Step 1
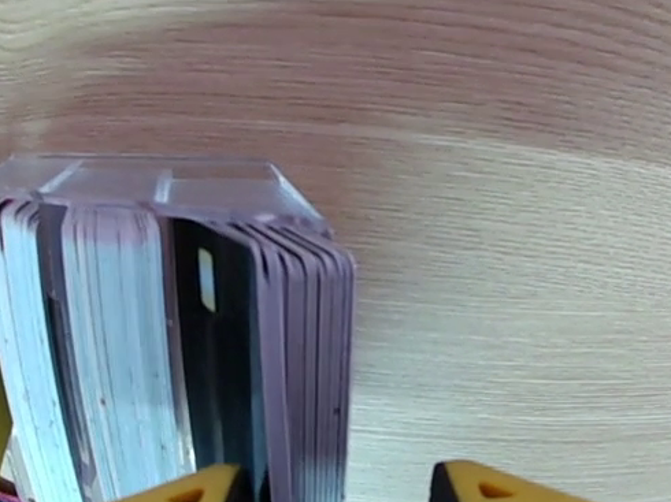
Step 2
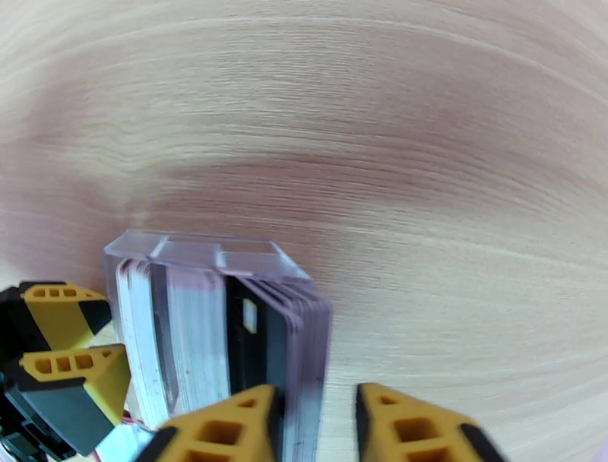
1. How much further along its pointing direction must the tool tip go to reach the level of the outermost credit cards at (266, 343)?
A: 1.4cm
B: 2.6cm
A
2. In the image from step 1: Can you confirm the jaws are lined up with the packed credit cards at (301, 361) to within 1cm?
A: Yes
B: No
B
